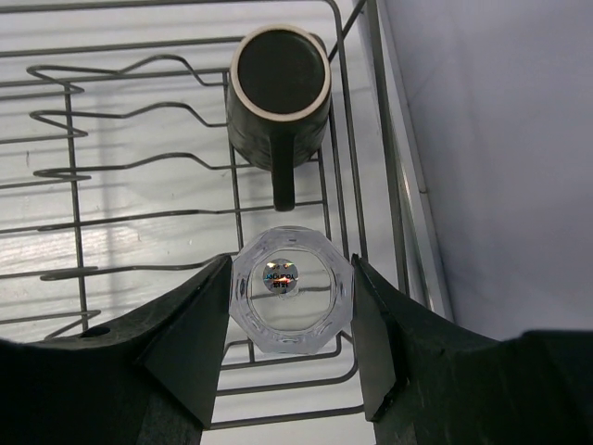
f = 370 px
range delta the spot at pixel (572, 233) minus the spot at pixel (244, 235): -9.3 cm
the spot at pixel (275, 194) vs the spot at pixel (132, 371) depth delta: 15.4 cm
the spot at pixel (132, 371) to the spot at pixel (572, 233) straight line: 20.4 cm
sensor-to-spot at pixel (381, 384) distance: 9.1 cm
